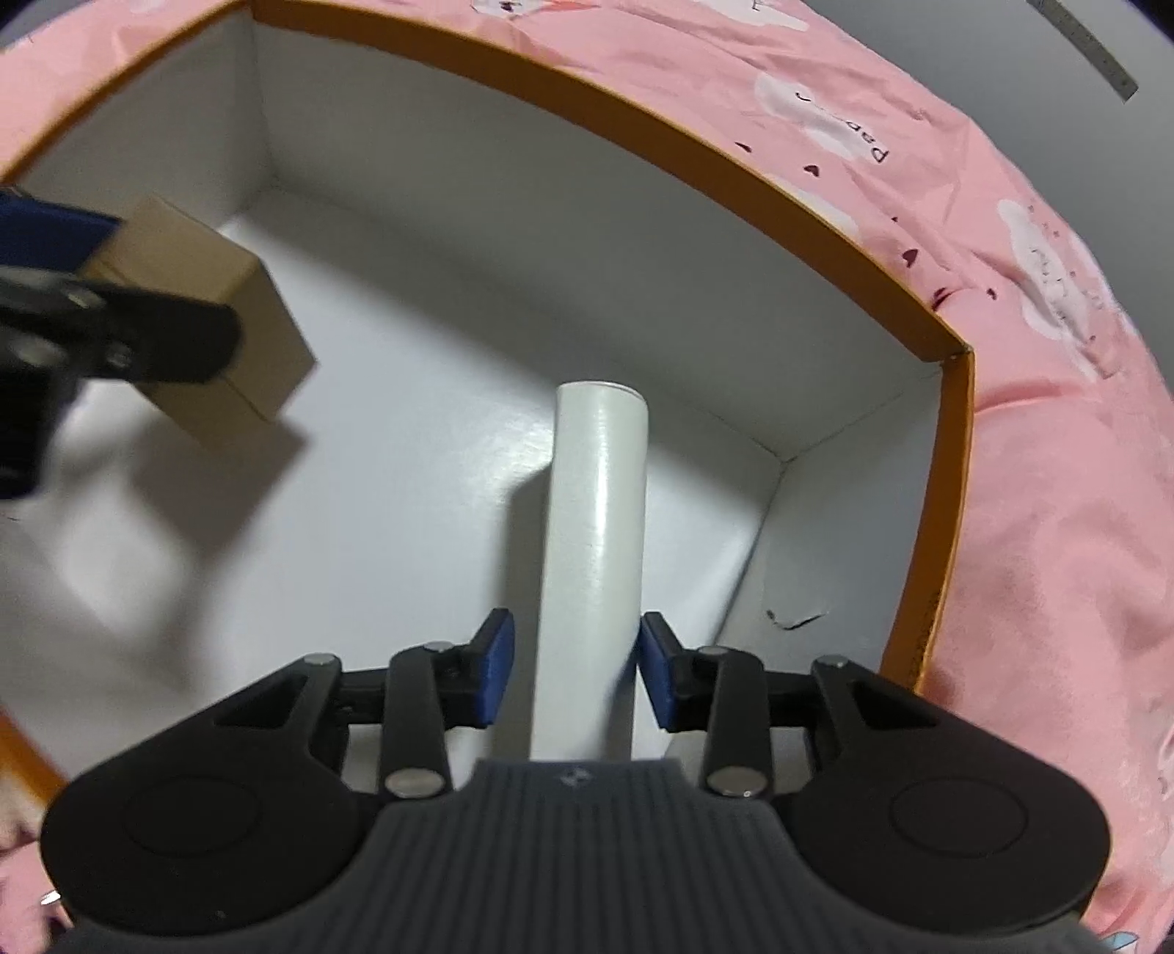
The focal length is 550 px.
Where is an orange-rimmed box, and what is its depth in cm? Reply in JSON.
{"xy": [733, 161], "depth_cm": 13.8}
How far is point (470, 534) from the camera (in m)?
0.20
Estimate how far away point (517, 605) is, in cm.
19.8
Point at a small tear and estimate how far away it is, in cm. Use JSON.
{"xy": [796, 619], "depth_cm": 17.3}
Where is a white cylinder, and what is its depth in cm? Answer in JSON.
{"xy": [598, 556], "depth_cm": 12.9}
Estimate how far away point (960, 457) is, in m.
0.13
